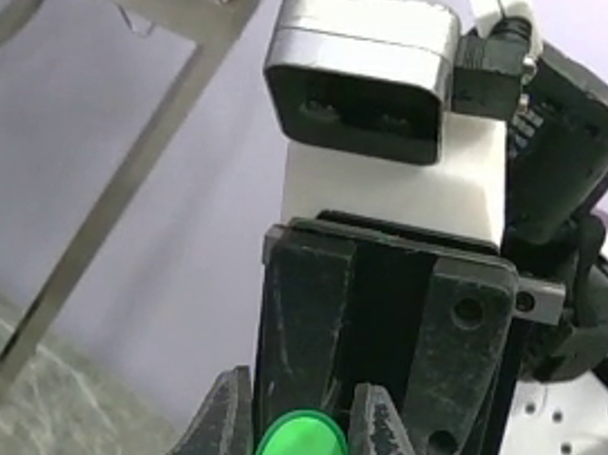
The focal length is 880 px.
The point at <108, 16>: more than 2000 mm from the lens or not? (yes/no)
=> no
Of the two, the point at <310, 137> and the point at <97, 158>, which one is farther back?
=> the point at <97, 158>
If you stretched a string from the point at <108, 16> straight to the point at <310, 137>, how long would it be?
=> about 638 mm
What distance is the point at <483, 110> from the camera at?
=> about 212 mm
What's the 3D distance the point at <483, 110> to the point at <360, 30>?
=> about 38 mm
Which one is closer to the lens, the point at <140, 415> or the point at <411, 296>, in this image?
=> the point at <411, 296>
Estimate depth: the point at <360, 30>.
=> about 196 mm
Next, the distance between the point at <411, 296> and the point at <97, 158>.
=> about 671 mm
